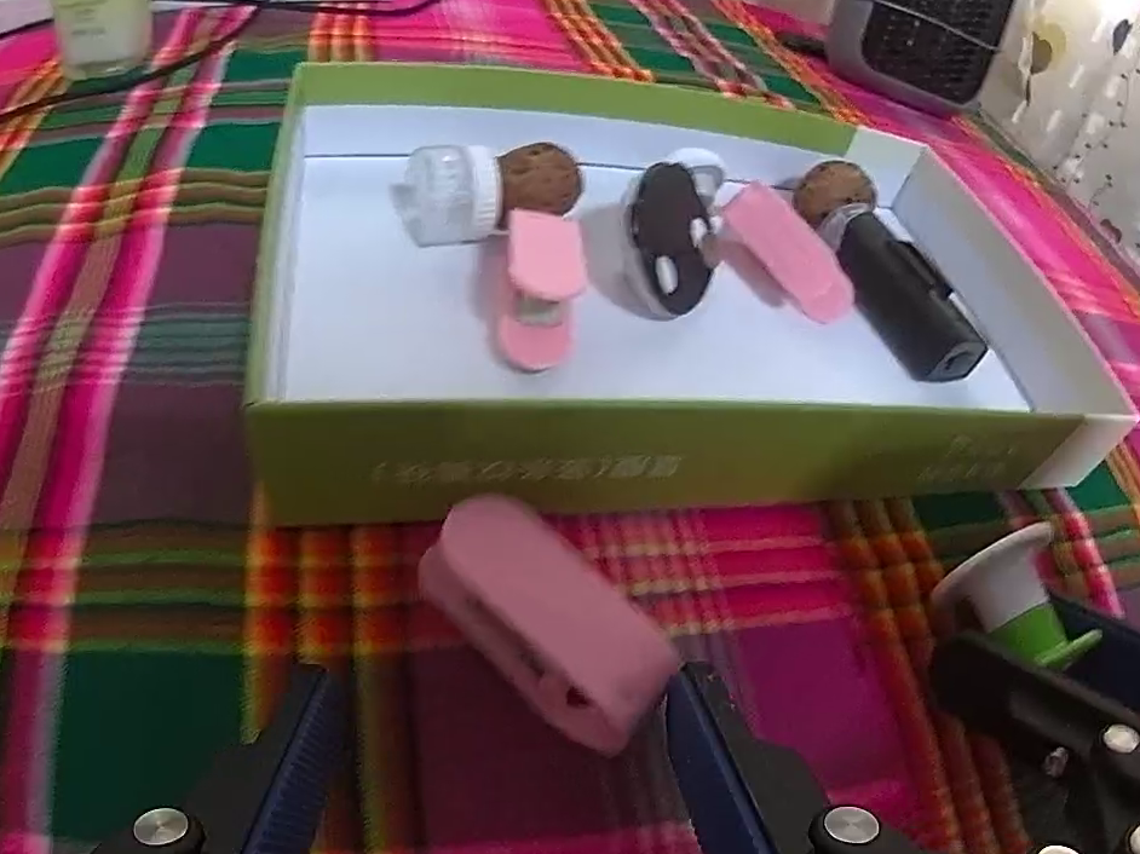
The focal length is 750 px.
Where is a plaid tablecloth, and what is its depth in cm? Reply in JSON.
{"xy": [19, 514], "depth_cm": 13.6}
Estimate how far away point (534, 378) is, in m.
0.177
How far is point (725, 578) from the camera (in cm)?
15.3
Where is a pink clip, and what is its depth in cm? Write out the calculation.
Pixel: (546, 641)
Opposite edges: (440, 528), (648, 713)
Size in the image = √((648 − 440)² + (713 − 528)²) = 278 px
Actual size ≈ 4.5 cm
Distance from the camera = focal length × actual size / size in the image = 750 × 4.5 / 278 = 12.1 cm
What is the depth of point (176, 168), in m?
0.213
